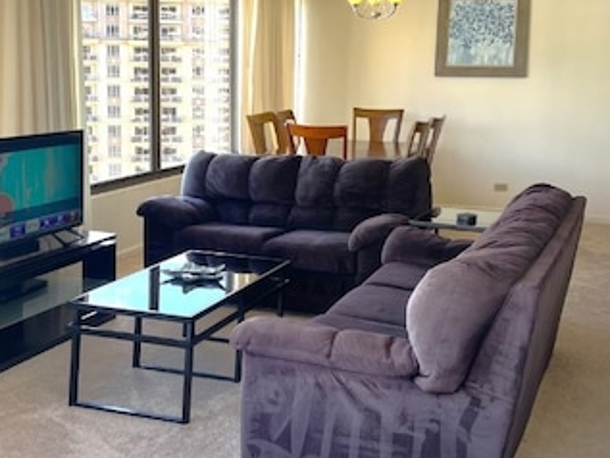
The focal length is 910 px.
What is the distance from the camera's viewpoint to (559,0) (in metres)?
8.30

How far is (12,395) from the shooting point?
3.78m

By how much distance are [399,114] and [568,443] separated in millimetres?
5140

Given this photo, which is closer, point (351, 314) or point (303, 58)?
point (351, 314)

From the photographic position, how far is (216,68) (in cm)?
769

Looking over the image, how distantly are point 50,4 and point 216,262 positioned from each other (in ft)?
6.28

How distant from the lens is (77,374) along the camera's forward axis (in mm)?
3767

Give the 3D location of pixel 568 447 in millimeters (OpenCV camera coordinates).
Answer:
(977, 810, 3490)

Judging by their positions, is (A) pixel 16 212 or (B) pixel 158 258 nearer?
(A) pixel 16 212

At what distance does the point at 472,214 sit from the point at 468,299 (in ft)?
9.64

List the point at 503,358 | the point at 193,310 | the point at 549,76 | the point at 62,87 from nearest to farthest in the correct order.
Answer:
1. the point at 503,358
2. the point at 193,310
3. the point at 62,87
4. the point at 549,76

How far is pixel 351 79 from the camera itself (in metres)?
9.12

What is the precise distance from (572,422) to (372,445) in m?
1.21

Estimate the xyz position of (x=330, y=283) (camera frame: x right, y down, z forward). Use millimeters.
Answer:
(134, 298, 5027)

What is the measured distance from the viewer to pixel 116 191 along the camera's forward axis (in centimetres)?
622

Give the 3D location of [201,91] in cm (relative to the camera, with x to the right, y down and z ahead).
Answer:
(-86, -114, 747)

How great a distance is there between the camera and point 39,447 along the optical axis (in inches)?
130

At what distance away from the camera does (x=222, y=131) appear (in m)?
7.87

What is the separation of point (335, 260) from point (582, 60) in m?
4.41

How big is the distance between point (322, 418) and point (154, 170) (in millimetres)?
4214

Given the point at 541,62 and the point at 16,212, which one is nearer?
the point at 16,212

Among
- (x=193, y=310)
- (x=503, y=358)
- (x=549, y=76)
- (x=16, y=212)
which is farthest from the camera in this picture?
(x=549, y=76)

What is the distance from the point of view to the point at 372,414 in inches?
113
